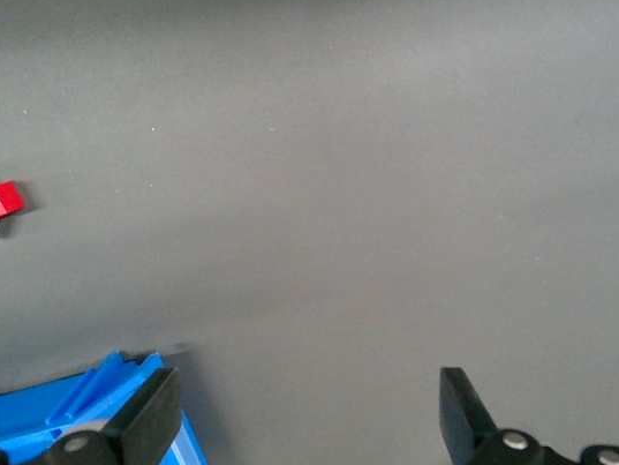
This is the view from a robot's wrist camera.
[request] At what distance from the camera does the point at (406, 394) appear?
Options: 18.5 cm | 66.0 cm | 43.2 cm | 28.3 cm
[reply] 66.0 cm
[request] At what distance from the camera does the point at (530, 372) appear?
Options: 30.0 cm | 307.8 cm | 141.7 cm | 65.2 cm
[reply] 65.2 cm
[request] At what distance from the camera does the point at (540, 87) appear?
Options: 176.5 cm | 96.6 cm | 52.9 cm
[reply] 52.9 cm
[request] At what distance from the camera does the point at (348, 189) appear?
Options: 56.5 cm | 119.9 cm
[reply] 56.5 cm
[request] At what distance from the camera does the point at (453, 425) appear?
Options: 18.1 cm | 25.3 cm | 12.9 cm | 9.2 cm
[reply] 12.9 cm
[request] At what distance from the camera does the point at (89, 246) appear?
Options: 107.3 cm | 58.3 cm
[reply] 58.3 cm
